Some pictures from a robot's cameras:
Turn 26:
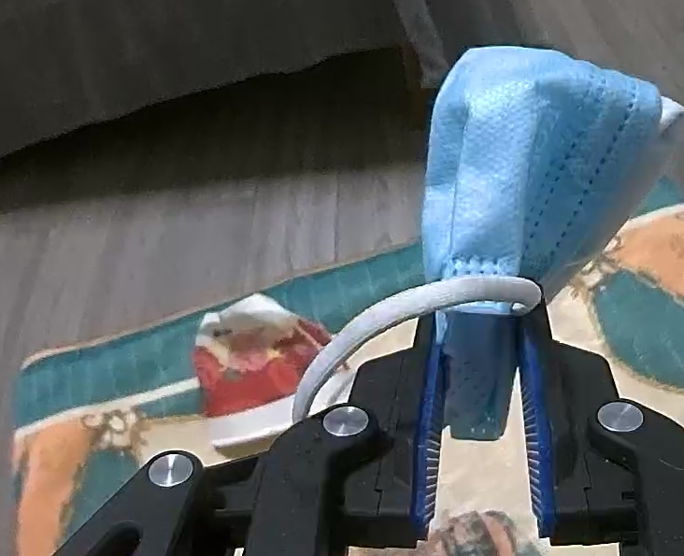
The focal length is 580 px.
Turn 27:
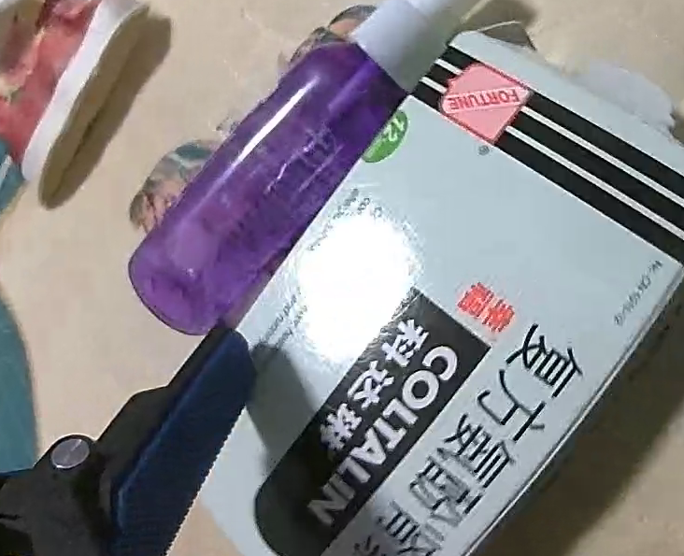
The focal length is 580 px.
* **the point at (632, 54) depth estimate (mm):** 118
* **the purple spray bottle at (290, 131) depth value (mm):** 130
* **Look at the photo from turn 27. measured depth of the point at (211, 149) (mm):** 189
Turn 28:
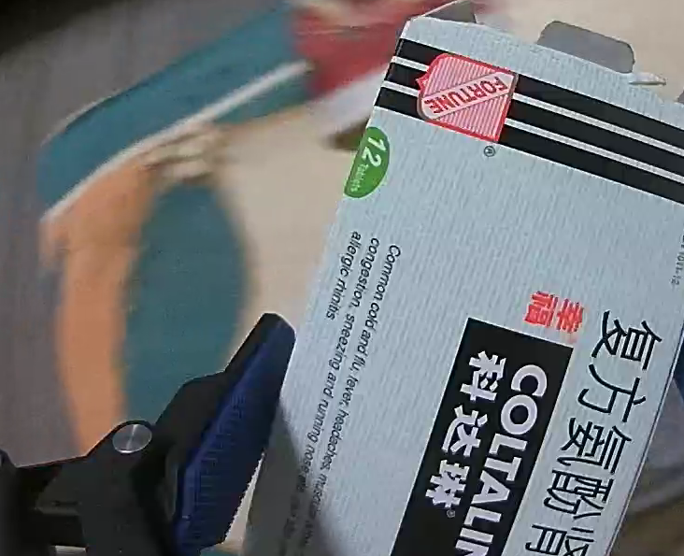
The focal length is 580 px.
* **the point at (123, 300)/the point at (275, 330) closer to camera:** point at (275, 330)
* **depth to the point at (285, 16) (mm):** 278
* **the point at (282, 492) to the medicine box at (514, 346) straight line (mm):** 51
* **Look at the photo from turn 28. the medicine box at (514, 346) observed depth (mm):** 97
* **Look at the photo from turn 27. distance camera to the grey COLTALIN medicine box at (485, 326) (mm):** 101
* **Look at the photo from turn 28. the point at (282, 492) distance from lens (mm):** 102
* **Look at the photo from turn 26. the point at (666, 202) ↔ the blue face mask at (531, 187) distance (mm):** 313
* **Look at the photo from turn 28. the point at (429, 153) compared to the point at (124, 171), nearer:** point at (429, 153)
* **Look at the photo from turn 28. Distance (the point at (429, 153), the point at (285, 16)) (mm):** 214
